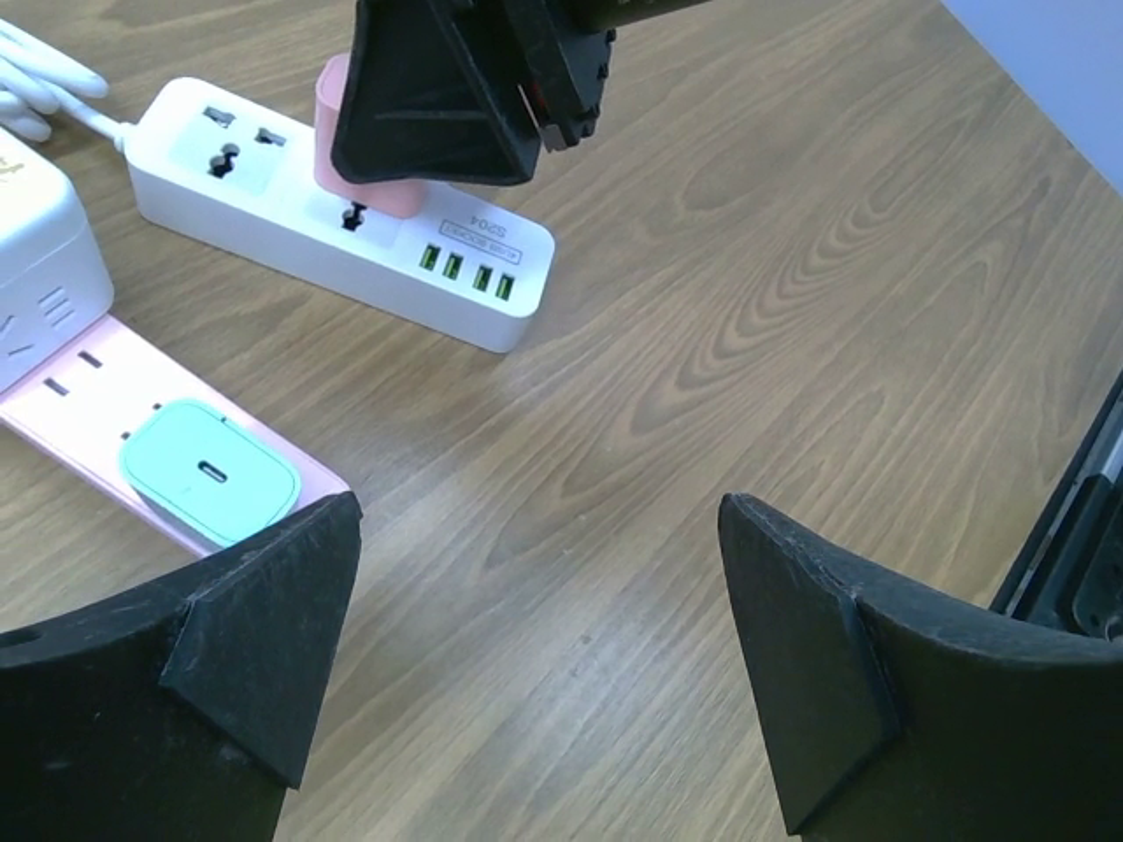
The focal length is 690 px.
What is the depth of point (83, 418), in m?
0.207
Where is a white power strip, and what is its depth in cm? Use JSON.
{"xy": [220, 165], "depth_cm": 24.8}
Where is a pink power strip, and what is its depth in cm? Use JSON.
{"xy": [107, 381], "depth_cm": 21.3}
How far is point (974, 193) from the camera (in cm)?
46.4
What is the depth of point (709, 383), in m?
0.330
